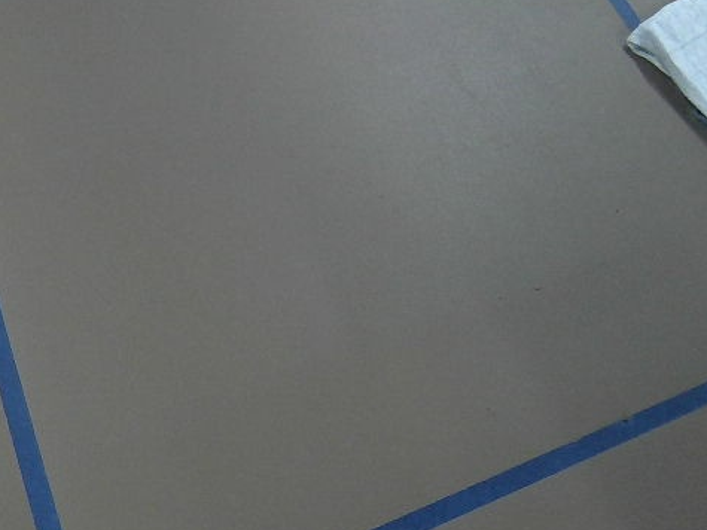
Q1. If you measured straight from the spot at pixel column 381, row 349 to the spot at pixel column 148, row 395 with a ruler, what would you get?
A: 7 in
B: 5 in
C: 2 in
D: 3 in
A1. B: 5 in

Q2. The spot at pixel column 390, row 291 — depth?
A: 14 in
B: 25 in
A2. A: 14 in

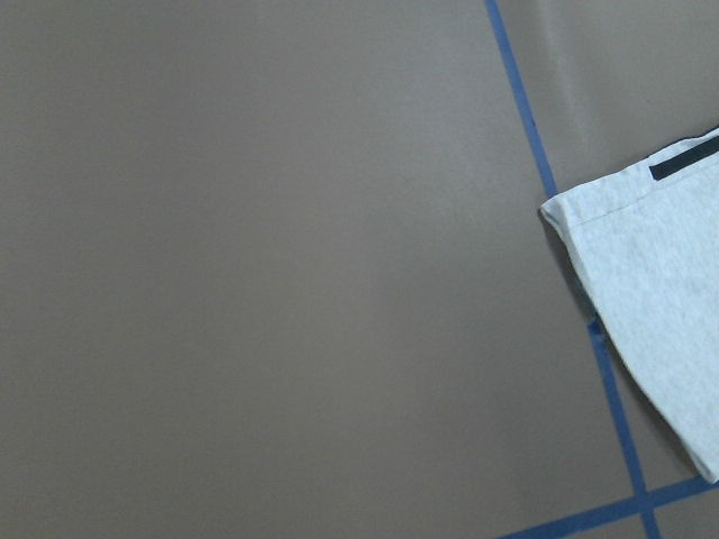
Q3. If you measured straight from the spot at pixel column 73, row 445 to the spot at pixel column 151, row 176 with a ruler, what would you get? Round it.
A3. 6 in.

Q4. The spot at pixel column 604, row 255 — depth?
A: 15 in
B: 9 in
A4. A: 15 in

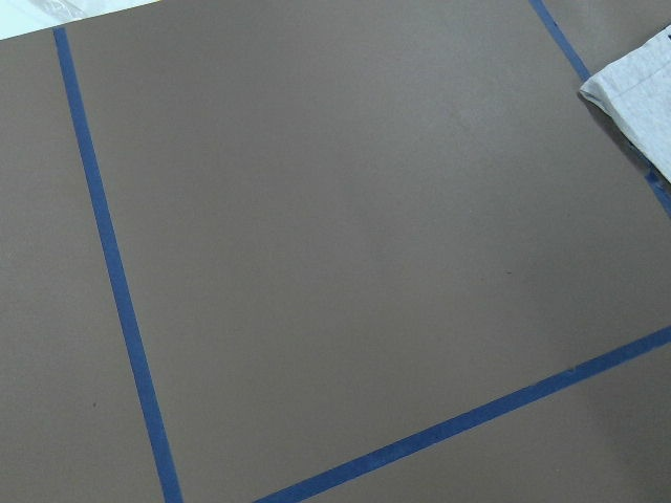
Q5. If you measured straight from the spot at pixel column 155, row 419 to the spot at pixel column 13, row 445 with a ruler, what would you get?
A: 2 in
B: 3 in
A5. B: 3 in

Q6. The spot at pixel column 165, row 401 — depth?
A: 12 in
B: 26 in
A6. A: 12 in

